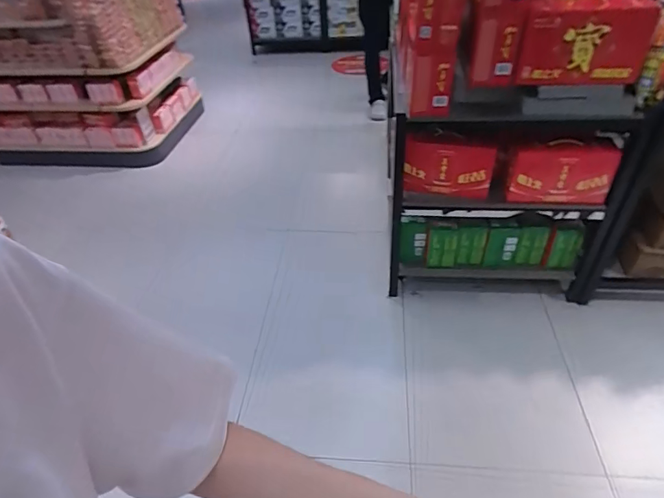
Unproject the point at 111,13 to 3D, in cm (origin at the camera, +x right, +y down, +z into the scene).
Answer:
(-119.9, -127.6, 237.8)

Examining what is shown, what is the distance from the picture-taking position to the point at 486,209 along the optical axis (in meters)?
1.566

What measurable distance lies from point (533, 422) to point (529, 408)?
5.0cm

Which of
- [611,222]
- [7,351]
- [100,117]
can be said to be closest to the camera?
[7,351]

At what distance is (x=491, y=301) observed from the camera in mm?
1788

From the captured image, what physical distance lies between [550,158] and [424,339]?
31.61 inches

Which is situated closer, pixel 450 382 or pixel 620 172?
pixel 620 172

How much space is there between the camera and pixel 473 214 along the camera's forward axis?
62.82 inches

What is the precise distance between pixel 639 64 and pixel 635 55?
100 mm

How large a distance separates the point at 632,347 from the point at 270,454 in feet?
5.456

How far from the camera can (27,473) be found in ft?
0.723

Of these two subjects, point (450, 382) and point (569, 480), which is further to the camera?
point (450, 382)

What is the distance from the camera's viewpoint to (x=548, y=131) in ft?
4.638

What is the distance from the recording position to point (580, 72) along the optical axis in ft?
3.939

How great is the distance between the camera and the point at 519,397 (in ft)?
4.993

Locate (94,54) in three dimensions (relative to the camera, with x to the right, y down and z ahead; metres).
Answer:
(-1.227, -1.006, 2.262)

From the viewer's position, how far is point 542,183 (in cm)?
146.0

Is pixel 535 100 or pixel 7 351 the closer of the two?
pixel 7 351

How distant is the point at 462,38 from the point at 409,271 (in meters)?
0.919

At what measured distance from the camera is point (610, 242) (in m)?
1.594

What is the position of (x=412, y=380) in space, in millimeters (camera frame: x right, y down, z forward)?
(310, 507, 1684)

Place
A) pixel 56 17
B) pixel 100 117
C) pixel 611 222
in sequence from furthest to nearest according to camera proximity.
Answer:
pixel 100 117 > pixel 56 17 > pixel 611 222

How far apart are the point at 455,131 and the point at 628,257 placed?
3.252 feet
